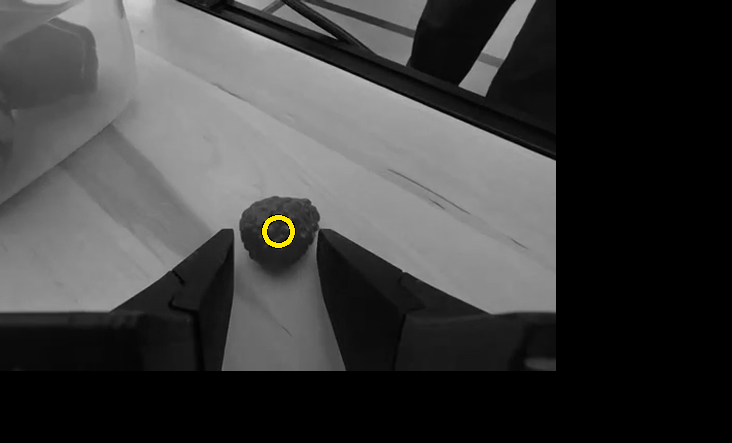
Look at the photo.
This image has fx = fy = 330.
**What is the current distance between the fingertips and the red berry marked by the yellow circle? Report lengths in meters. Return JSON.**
{"value_m": 0.008}

